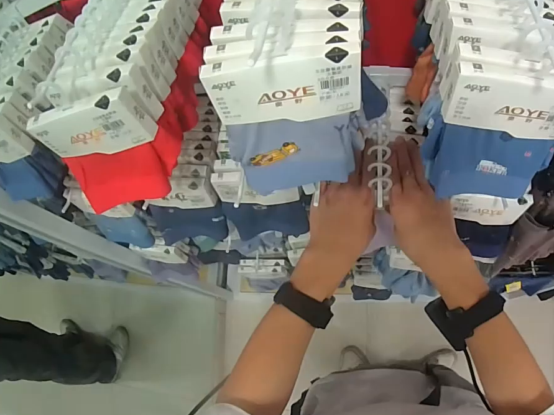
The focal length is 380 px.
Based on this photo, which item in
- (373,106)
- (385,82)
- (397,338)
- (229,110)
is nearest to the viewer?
(229,110)

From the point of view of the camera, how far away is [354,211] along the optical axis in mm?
439

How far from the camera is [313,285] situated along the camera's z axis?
1.344 ft

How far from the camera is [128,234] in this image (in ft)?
2.208

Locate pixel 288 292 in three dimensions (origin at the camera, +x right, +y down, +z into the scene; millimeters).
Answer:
(11, 95, 424)

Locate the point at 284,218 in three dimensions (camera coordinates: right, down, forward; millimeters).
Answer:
(12, 17, 604)

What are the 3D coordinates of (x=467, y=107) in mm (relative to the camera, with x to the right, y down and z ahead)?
(143, -82, 263)

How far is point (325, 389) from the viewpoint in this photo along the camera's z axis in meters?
0.542

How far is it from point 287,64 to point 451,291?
0.932 feet

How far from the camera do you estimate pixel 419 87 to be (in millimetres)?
371

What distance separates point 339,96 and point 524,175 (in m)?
0.201

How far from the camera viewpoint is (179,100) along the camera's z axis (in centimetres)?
40.5

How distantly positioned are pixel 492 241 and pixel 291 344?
37.2 cm

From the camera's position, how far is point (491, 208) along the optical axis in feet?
1.501

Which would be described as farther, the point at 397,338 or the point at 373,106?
the point at 397,338

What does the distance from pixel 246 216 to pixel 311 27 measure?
1.231 feet

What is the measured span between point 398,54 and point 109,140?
39.6 centimetres

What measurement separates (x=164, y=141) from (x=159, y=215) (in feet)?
0.938

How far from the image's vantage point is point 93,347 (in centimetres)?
140.4

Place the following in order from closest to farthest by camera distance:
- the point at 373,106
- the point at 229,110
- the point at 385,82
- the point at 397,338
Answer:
1. the point at 229,110
2. the point at 373,106
3. the point at 385,82
4. the point at 397,338

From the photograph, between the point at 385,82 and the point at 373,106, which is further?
the point at 385,82

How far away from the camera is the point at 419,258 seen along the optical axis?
0.403 metres
